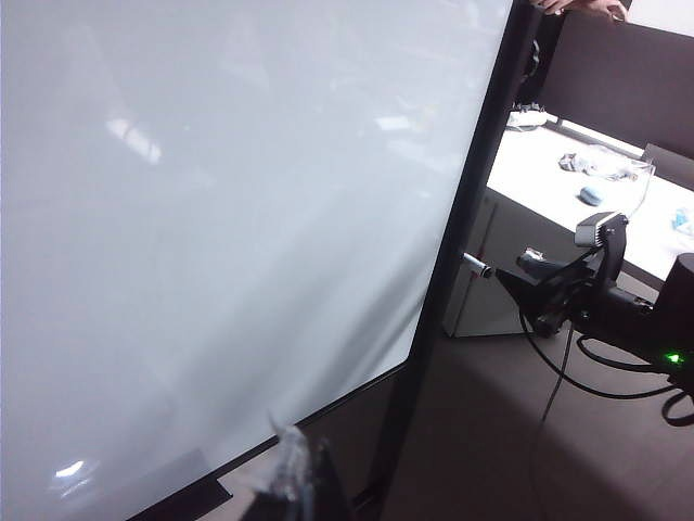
The distance from the camera to the spot at (x=424, y=503) exceeds that to the spot at (x=370, y=28) by 0.94 meters.
The image puts the spot at (x=97, y=417) at a depth of 0.39 meters.
From the viewpoint, the spot at (x=482, y=322) is farther than the spot at (x=437, y=115) by approximately 1.43 meters.
From the lens, the spot at (x=286, y=224) is about 0.43 meters away.
The direct distance between the spot at (x=437, y=115) and the spot at (x=471, y=289) works out to 1.38 meters.
The estimated depth of the spot at (x=471, y=289) from the camera is 1.81 meters.
The spot at (x=370, y=28) lies at a distance from the spot at (x=424, y=503) of about 1.26 meters.
